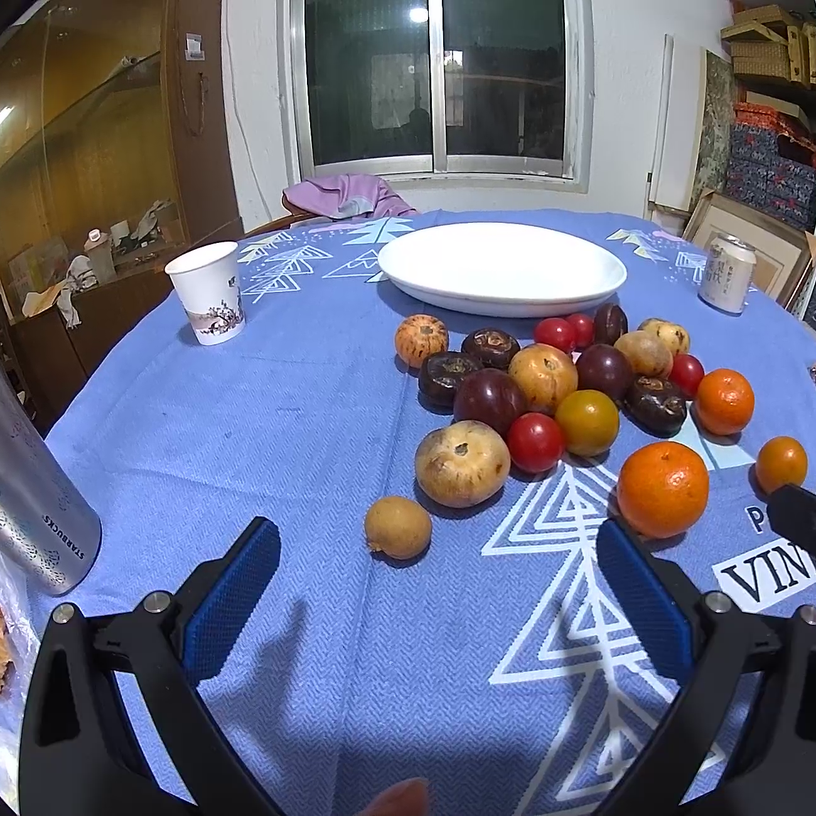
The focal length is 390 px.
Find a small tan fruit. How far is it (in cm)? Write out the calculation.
Position in the image: (399, 528)
Opposite edges: (365, 518), (430, 536)
Span in pixels = √((430 − 365)² + (536 − 518)²) = 67 px
Real span ≈ 2.9 cm
Distance from the camera = focal length × real span ÷ span in pixels = 390 × 2.9 ÷ 67 = 16.9 cm
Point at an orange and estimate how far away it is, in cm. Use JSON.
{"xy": [664, 480], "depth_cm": 14.7}
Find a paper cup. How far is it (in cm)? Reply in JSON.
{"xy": [204, 276], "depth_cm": 27.4}
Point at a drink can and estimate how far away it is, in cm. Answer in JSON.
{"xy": [730, 265], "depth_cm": 32.8}
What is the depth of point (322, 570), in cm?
15.9
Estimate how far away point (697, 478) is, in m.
0.14
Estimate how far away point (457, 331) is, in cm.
31.3
